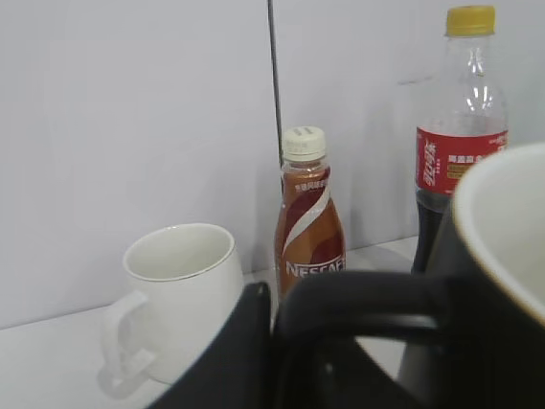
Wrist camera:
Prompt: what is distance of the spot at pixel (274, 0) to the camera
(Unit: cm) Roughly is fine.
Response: 39 centimeters.

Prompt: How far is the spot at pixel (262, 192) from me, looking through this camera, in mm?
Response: 450 millimeters.

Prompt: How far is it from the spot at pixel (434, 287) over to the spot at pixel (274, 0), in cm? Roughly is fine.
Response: 35 centimeters.

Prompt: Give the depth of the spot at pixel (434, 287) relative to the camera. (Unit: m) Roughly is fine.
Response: 0.09 meters.

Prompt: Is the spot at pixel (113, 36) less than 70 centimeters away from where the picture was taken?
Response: Yep.

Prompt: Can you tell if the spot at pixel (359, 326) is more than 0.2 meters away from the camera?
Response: Nope.

